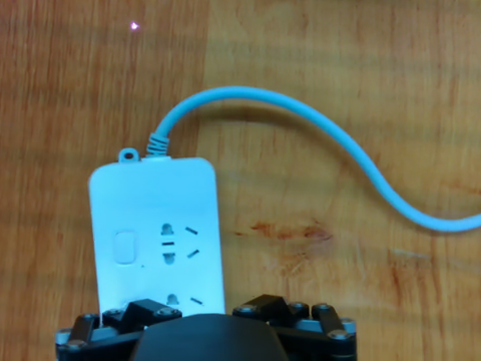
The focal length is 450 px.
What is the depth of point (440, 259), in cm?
29.4
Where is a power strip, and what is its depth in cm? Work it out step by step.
Pixel: (153, 194)
Opposite edges: (93, 236), (218, 227)
Apparent size = √((218 - 93)² + (236 - 227)²) = 125 px
Actual size ≈ 7.4 cm
Depth = focal length · actual size / apparent size = 450 · 7.4 / 125 = 26.6 cm
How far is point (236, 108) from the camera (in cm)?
28.7
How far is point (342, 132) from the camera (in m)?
0.275
